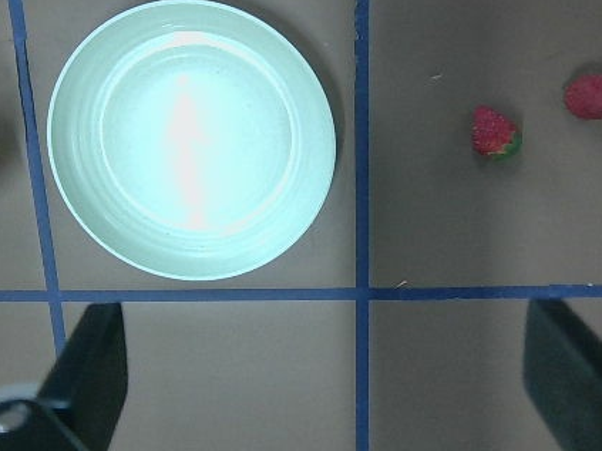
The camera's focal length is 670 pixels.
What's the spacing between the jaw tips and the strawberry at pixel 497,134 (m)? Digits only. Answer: 0.311
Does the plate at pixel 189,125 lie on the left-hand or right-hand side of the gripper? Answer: left
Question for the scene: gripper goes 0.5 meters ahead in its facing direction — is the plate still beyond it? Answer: No
